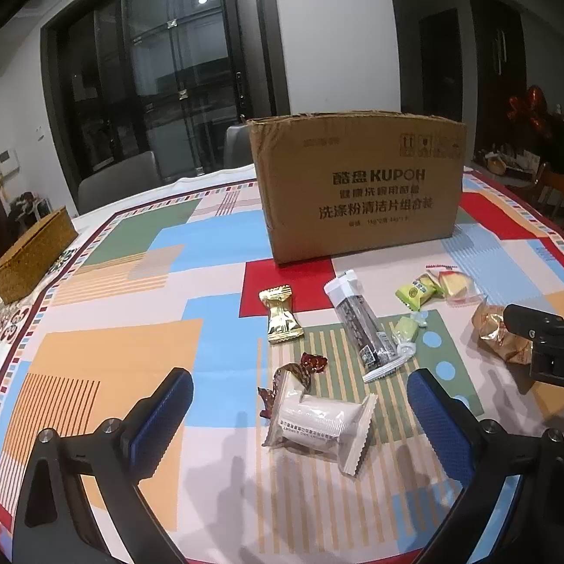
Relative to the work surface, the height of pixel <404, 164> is 4.1 in.
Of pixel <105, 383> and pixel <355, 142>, pixel <355, 142> is higher.
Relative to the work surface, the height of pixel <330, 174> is 3.8 in.
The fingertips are 2.3 in off the work surface.
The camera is 6.8 in above the work surface.
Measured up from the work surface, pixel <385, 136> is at 5.2 in.
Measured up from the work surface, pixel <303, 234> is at 1.5 in.
